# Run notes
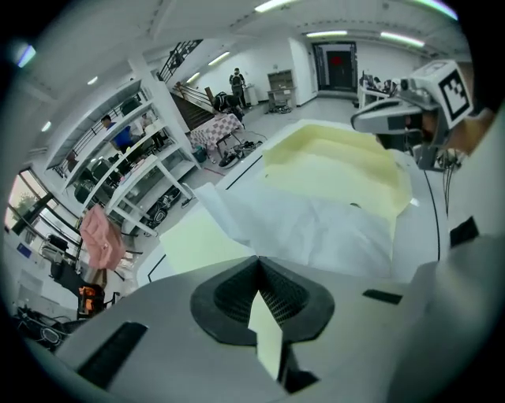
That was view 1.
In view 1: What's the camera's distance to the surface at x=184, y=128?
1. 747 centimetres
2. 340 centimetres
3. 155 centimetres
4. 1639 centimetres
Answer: 2
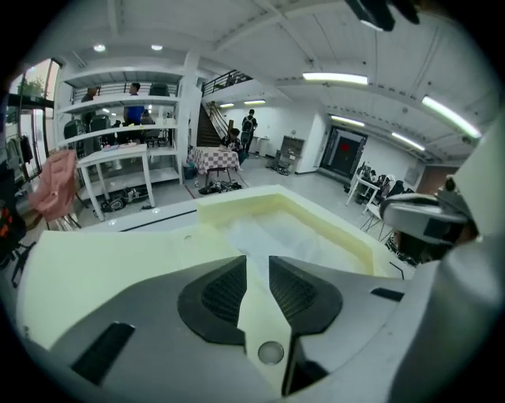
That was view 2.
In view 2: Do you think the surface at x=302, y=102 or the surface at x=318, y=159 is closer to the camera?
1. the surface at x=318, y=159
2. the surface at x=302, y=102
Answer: 2
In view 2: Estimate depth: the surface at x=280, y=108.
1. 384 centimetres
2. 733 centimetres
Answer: 1
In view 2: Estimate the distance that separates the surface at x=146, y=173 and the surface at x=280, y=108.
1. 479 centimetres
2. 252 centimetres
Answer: 1
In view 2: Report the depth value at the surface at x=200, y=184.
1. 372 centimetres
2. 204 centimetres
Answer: 2
